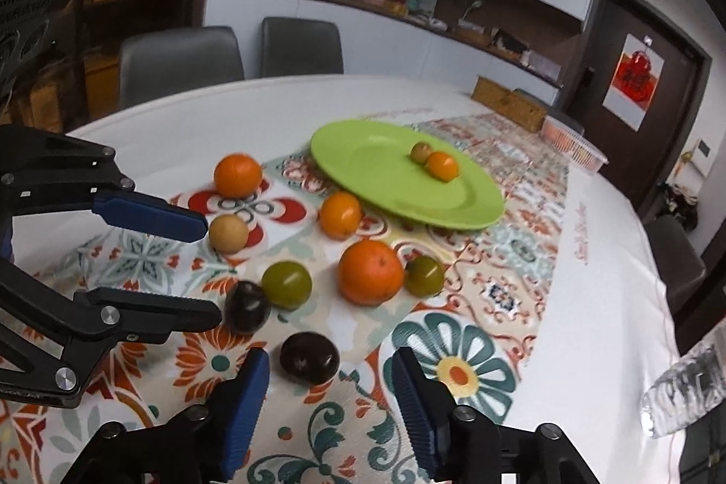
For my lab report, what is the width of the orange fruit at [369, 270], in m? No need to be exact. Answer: 0.04 m
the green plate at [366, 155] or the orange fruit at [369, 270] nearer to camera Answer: the orange fruit
